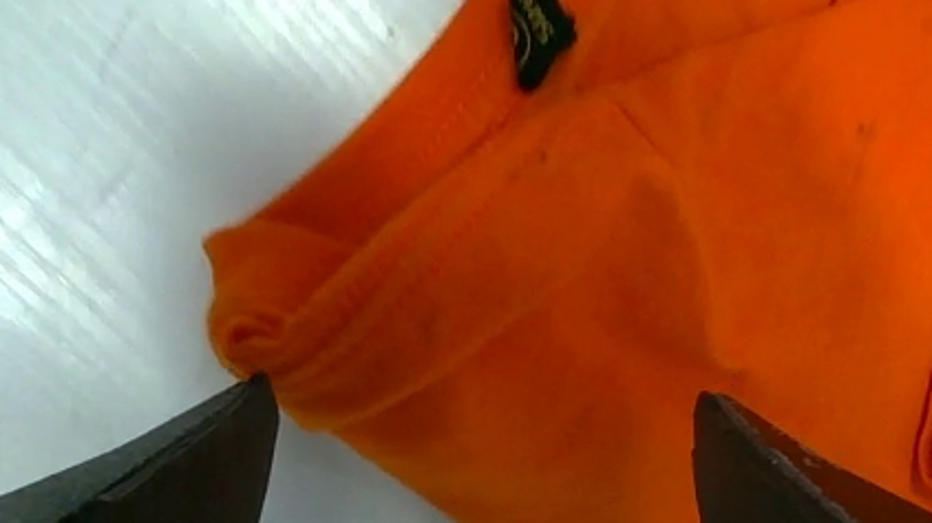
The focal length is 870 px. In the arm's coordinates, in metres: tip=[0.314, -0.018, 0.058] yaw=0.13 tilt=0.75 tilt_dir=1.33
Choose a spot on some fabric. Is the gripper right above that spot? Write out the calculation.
Fabric: at (864, 166)
Where the gripper would land: (433, 355)
Error right in the picture ~ 0.107 m
Error up in the picture ~ 0.039 m
Picture right, in the arm's axes = (cos(yaw), sin(yaw)) = (cos(0.13), sin(0.13)) = (0.992, 0.130)
Picture up, in the arm's axes = (-sin(yaw), cos(yaw)) = (-0.130, 0.992)
Move = error right * picture right + error up * picture up = 0.107 * (0.992, 0.130) + 0.039 * (-0.130, 0.992) = (0.101, 0.053) m
Goal = tip + move = (0.314, -0.018) + (0.101, 0.053) = (0.415, 0.035) m
Distance to move = sqrt(0.101**2 + 0.053**2) = 0.114 m
Lined up (within 0.02 m)? 0.114 >= 0.02, so no
